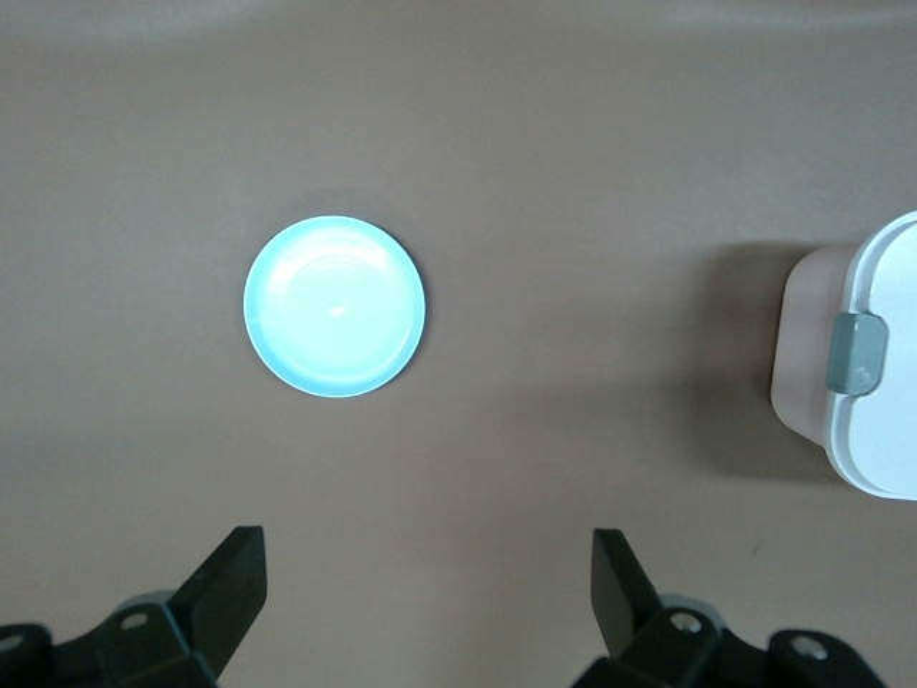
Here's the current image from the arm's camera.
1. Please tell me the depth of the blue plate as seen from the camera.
approx. 0.573 m
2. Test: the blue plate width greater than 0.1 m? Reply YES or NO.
YES
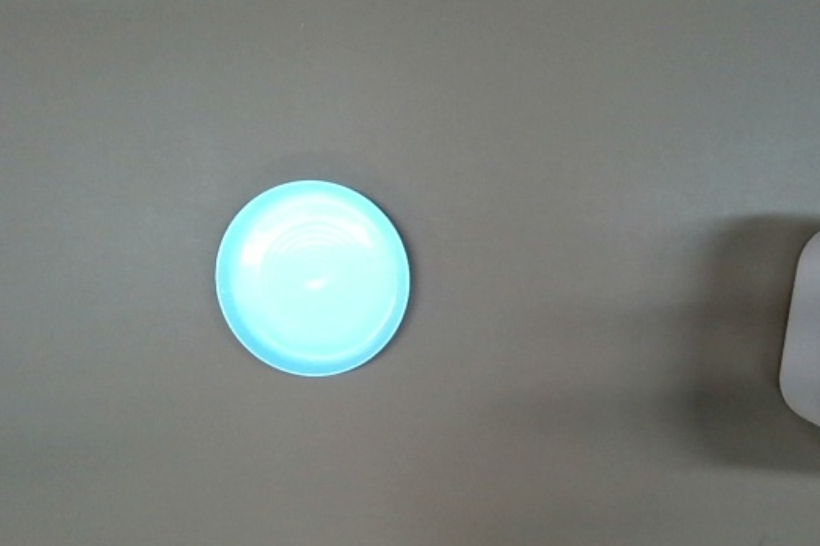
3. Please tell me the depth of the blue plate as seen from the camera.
approx. 0.577 m
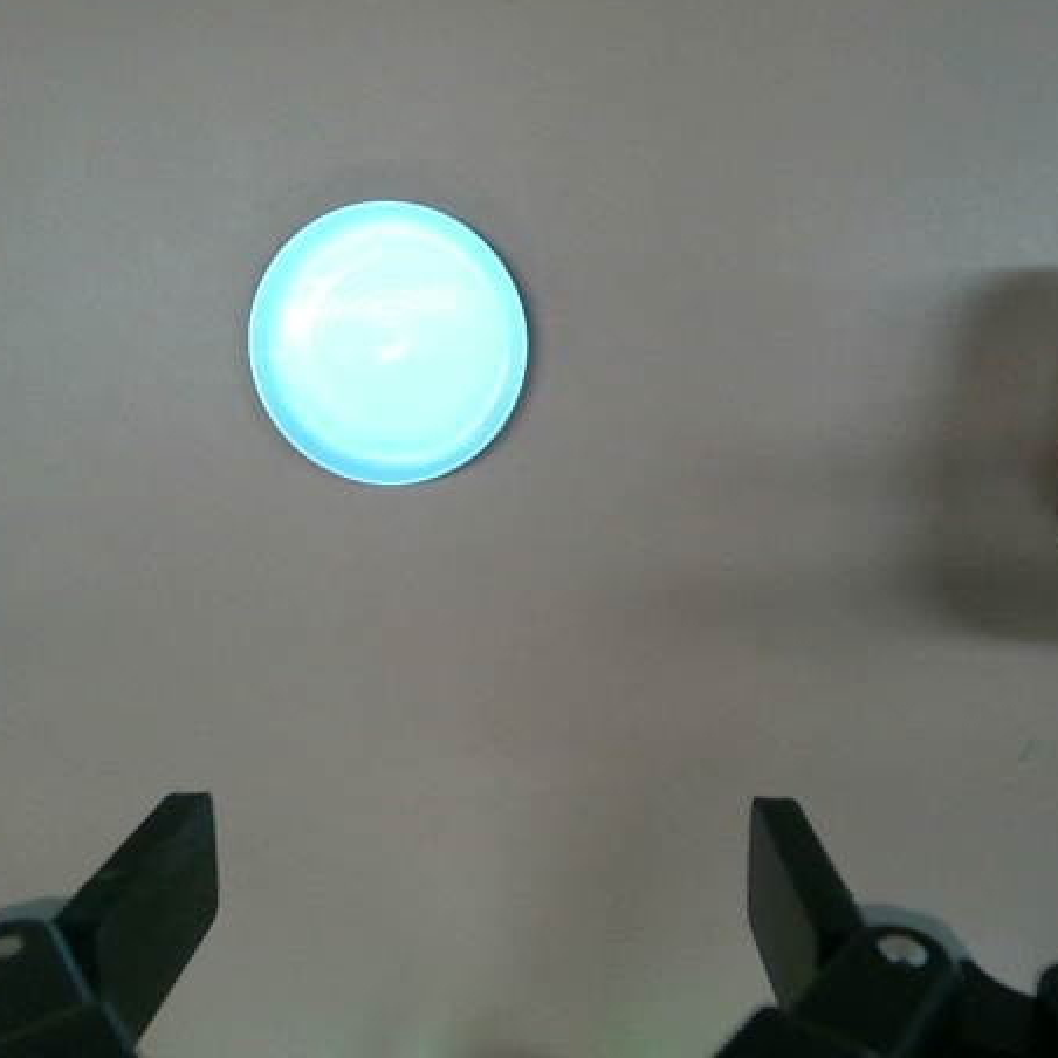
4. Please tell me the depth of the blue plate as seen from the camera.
approx. 0.603 m
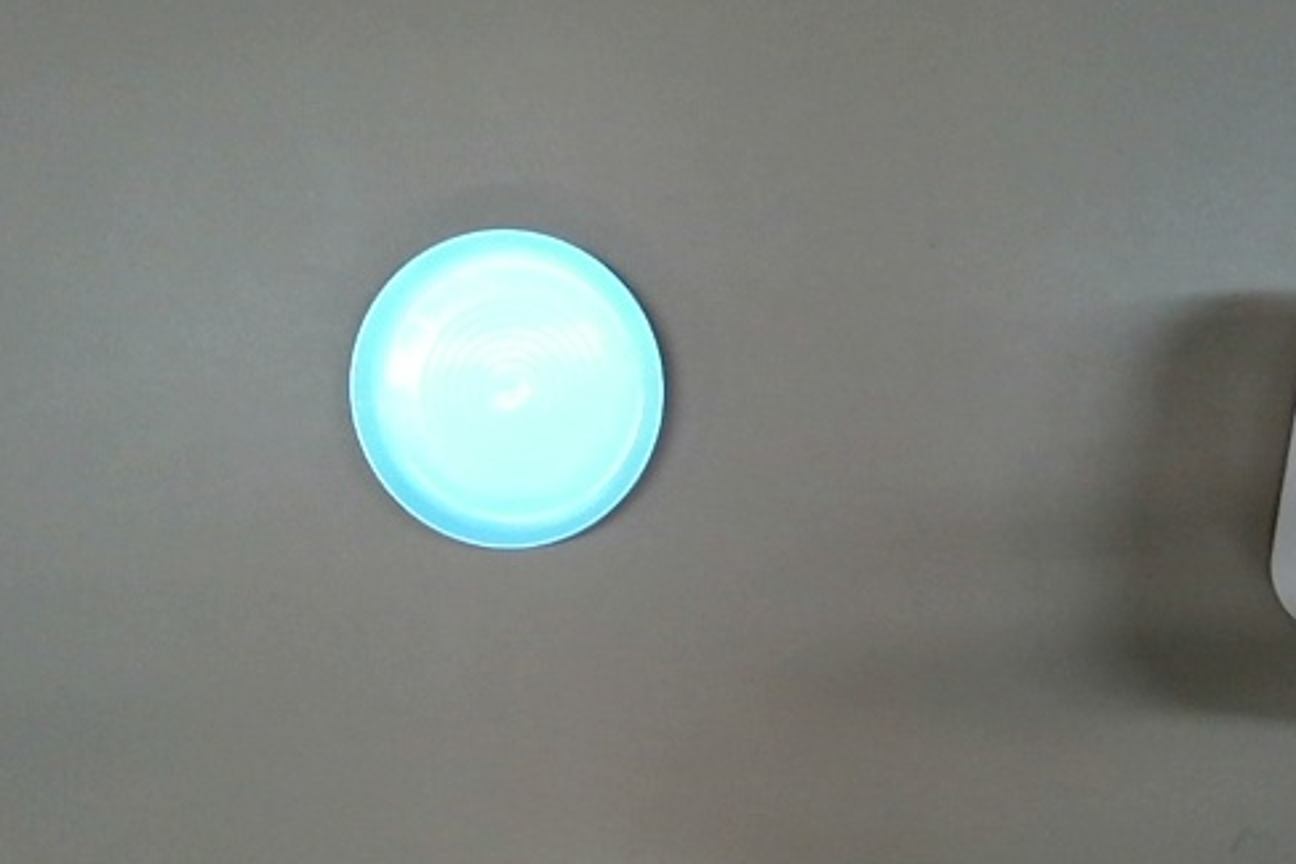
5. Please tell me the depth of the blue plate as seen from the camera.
approx. 0.611 m
